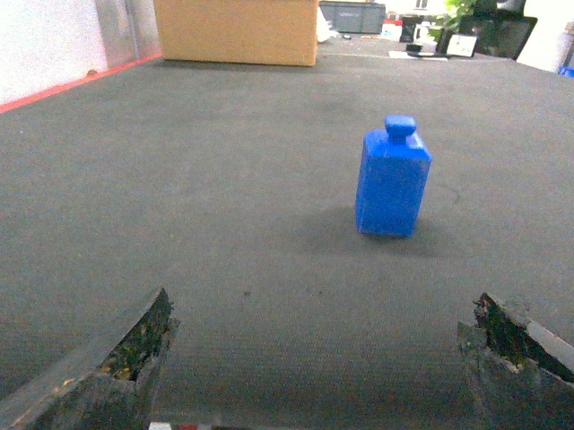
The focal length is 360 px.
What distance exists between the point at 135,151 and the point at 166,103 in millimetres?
248

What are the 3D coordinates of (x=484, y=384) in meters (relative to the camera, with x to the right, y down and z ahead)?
(0.046, 0.040, 0.089)

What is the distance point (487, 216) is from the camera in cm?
33.4

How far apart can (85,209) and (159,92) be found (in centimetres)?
48.0

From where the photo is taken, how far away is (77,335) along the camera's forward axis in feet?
0.71

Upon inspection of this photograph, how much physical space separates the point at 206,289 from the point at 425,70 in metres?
1.15

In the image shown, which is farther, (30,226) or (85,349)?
(30,226)

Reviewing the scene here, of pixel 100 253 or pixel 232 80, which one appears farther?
pixel 232 80

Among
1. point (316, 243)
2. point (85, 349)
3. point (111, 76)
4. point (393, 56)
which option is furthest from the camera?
point (393, 56)

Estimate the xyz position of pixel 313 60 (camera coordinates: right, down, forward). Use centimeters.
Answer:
(5.2, -48.9, 107.9)

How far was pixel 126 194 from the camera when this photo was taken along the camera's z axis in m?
0.35

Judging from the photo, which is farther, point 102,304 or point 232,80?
point 232,80

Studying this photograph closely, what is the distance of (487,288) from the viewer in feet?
0.83

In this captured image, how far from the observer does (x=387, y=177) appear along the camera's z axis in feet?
0.90

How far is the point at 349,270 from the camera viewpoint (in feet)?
0.87

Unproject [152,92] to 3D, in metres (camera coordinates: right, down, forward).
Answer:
(-0.287, -0.264, 0.724)

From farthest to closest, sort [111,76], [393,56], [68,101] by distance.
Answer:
[393,56] → [111,76] → [68,101]

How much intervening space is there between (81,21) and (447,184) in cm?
91.1

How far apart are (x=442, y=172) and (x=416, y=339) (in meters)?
0.26

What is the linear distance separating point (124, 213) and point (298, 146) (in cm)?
24.0

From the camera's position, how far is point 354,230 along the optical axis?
0.31 meters

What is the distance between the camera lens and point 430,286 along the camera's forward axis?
0.829 feet

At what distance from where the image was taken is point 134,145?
0.47 metres
